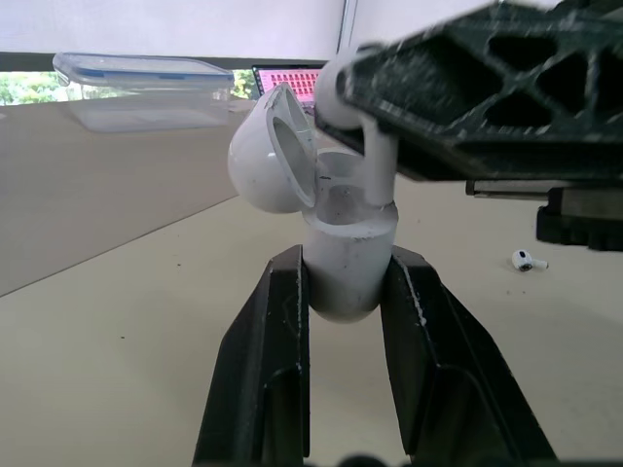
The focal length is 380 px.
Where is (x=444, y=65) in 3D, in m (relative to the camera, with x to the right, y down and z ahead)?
(0.021, -0.027, 0.061)

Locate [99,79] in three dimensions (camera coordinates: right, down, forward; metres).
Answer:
(-0.237, -0.174, 0.422)

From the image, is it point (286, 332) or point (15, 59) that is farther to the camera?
point (15, 59)

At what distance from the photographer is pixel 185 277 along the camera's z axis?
23.6 centimetres

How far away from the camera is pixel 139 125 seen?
18.51 inches

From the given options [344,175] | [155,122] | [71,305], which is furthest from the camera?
[155,122]

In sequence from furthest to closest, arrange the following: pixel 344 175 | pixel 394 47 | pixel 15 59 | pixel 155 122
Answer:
pixel 15 59
pixel 155 122
pixel 344 175
pixel 394 47

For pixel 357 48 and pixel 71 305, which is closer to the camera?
pixel 357 48

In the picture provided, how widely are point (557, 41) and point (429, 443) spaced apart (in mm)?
70

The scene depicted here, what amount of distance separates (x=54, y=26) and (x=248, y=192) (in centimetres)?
80.5

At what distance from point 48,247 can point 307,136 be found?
22.6cm

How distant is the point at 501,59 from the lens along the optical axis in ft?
0.198

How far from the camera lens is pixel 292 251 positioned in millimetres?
87

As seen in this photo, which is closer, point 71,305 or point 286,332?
point 286,332

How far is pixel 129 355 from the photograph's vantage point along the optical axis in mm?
179

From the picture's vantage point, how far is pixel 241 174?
2.72 inches

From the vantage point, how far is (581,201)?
0.086 m

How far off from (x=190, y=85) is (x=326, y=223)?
0.484 m

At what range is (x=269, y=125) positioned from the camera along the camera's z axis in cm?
6.8

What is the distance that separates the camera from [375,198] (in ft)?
0.247

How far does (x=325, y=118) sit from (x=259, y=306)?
0.035 metres

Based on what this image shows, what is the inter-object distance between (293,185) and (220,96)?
50.9 centimetres

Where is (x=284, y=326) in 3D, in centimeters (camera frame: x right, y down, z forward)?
(-0.5, 1.5, 6.4)
